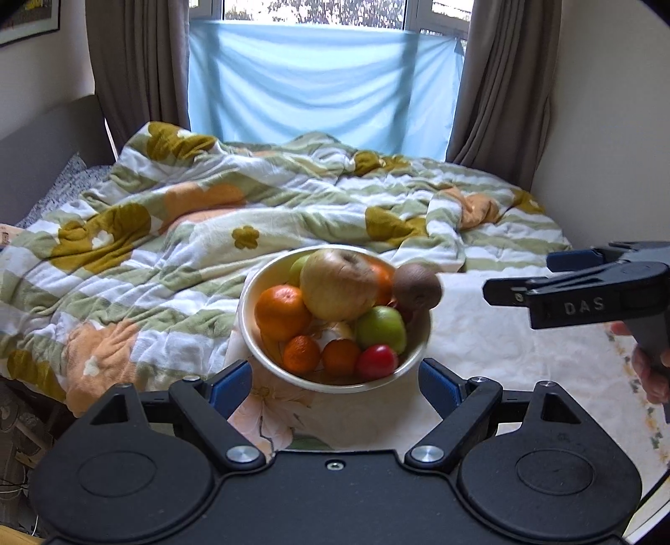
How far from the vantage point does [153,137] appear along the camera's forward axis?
0.796 metres

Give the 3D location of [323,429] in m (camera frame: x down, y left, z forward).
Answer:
(0.116, 0.010, 0.250)

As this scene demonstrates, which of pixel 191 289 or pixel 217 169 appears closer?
pixel 191 289

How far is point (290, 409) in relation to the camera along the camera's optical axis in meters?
0.260

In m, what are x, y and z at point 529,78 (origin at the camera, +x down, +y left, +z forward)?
(-0.953, -0.862, 0.937)

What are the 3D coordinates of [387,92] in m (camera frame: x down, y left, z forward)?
(-0.922, -0.243, 1.209)

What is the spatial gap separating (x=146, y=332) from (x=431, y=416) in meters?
0.509

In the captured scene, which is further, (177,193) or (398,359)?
(177,193)

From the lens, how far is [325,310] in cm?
26.0

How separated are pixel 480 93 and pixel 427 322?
130.3cm

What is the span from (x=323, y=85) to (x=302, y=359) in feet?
4.441

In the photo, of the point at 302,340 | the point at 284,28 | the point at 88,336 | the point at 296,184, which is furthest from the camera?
the point at 284,28

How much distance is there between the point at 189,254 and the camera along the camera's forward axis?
2.096 ft

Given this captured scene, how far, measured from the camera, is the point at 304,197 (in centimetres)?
83.7

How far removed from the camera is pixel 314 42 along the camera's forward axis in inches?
40.70

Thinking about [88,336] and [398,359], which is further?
[88,336]

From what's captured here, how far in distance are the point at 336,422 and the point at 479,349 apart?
0.595 ft

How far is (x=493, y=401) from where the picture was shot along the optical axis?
84 mm

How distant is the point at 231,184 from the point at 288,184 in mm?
167

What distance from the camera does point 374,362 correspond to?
0.817ft

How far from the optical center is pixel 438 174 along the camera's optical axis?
43.24 inches

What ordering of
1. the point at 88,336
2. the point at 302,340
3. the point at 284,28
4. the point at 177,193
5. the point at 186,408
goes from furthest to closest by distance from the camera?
the point at 284,28 > the point at 177,193 > the point at 88,336 > the point at 302,340 > the point at 186,408

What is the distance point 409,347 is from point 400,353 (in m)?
0.017
